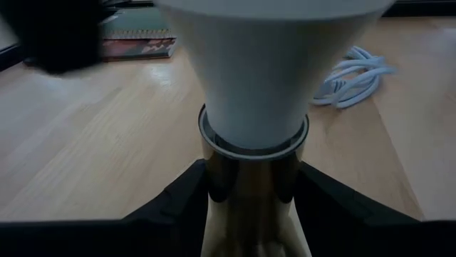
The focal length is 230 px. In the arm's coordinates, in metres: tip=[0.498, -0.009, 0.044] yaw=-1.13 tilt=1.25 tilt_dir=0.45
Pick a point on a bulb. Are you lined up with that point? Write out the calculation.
Bulb: at (256, 71)
Spot straight below the gripper: (250, 222)
Offset right in the picture ≈ -0.001 m
Offset up in the picture ≈ -0.025 m (as if seen from straight overhead; perspective puts the point's pixel above the landing spot)
Picture right, in the arm's axes = (cos(yaw), sin(yaw)) = (cos(-1.13), sin(-1.13)) = (0.427, -0.904)
Picture up, in the arm's axes = (-sin(yaw), cos(yaw)) = (0.904, 0.427)
Move = offset right × picture right + offset up × picture up = -0.001 × (0.427, -0.904) + (-0.025) × (0.904, 0.427) = (-0.023, -0.010) m
New position = tip + move = (0.498, -0.009) + (-0.023, -0.010) = (0.475, -0.019) m
Length of the move = √((-0.023)² + (-0.010)²) = 0.025 m
Lined up (within 0.02 m)? 0.025 ≥ 0.02, so no
